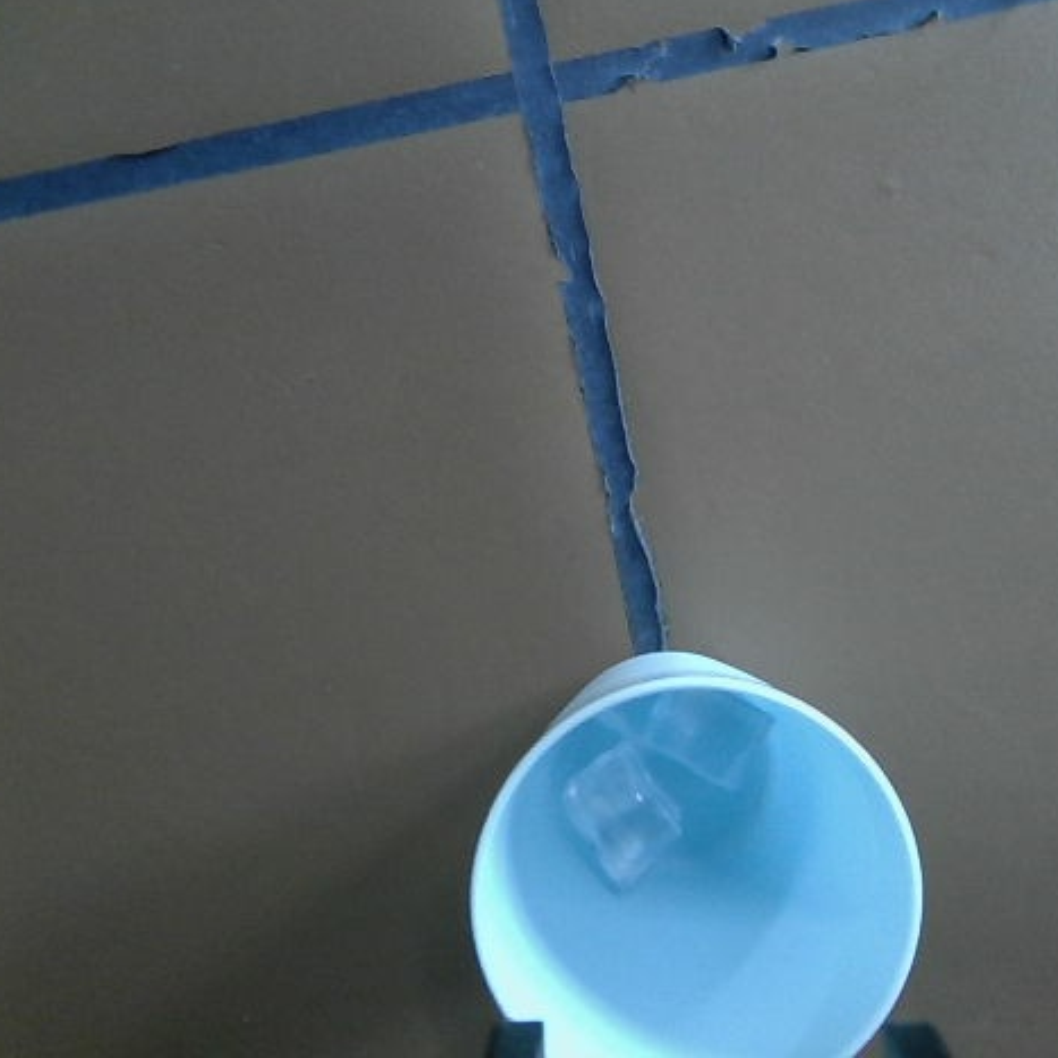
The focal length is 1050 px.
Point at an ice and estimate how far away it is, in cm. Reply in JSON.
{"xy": [624, 814], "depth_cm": 25.8}
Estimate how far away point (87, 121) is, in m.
0.25
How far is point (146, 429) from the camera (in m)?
0.26
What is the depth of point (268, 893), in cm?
26.3
